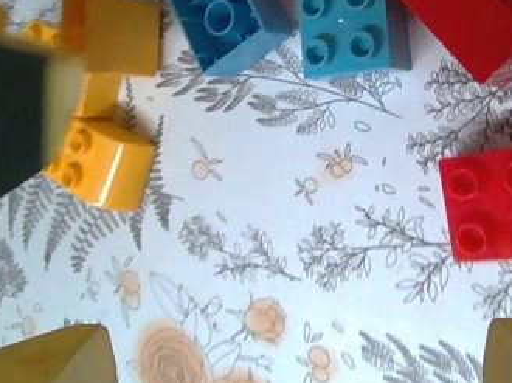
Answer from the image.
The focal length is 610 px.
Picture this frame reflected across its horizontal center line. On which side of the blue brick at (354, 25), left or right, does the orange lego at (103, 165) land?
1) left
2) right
1
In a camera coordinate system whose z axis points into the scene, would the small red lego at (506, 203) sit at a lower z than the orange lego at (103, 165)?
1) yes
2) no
1
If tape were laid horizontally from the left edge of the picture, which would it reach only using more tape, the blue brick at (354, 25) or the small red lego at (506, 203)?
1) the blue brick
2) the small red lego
2
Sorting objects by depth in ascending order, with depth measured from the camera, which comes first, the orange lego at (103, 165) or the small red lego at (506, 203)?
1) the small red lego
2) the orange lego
1
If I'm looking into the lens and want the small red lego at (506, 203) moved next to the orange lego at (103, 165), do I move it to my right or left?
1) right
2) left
1
